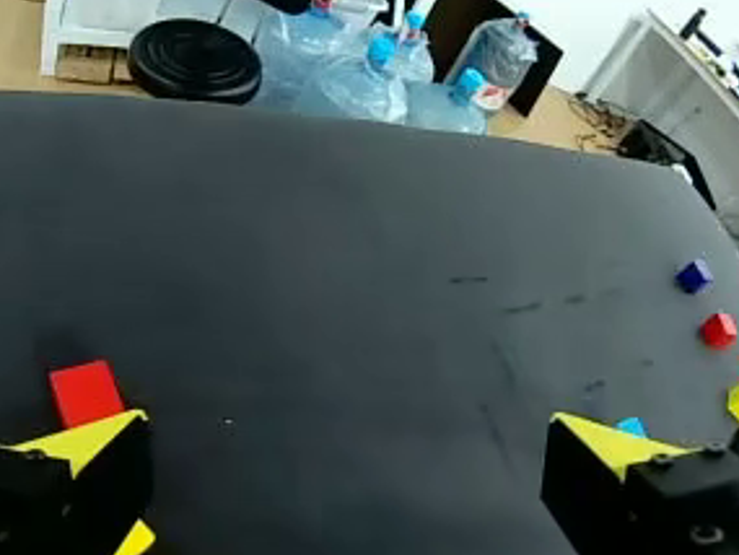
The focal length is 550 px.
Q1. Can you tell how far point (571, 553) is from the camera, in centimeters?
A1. 31.8 centimeters.

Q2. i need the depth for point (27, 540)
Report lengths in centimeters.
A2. 5.8 centimeters.

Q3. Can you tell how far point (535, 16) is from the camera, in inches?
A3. 90.9 inches.

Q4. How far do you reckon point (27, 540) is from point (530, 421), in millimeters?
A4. 359 millimeters.

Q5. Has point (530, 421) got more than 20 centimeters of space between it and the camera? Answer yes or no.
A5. Yes.

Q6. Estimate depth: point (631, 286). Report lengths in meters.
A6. 0.542 meters.

